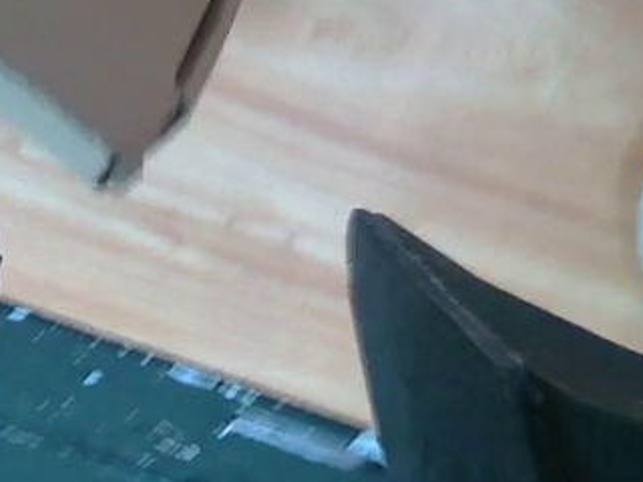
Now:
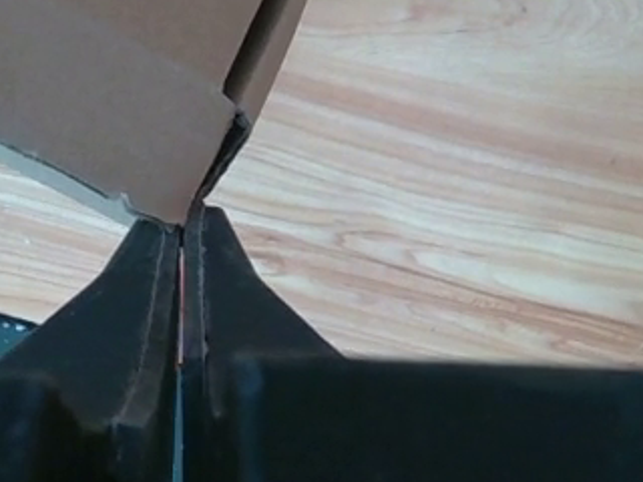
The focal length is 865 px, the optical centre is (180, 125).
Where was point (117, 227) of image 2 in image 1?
[34, 193]
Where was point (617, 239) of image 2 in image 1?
[460, 239]
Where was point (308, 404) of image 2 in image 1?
on the gripper
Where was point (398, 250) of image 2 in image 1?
[282, 232]
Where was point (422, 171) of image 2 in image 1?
[309, 167]
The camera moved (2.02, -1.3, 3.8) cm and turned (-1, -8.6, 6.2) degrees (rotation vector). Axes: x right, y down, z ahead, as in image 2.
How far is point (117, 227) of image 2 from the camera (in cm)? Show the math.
Match in image 1: (34, 193)
Lens distortion: small
With the camera's turn undone = (34, 193) rotated by (1, 8.6, -6.2) degrees = (172, 185)
Shift in x = 172 - 117 = 55 px
Pixels from centre = 172 - 180 = -8 px
Depth = (focal length · move right - pixels from centre · move ahead) / shift = (865 · 2.02 - (-8) · 3.8) / 55 = (1747.3 - (-30.4)) / 55 = 1777.7 / 55 = 32.3 cm
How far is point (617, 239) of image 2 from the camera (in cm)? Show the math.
Match in image 1: (460, 239)
Lens distortion: small
With the camera's turn undone = (460, 239) rotated by (1, 8.6, -6.2) degrees = (622, 190)
Shift in y = 190 - 239 = -49 px
Pixels from centre = 190 - 125 = 65 px
Depth = (focal length · move down - pixels from centre · move ahead) / shift = (865 · (-1.3) - 65 · 3.8) / (-49) = (-1124.5 - 247) / (-49) = -1371.5 / (-49) = 28.0 cm
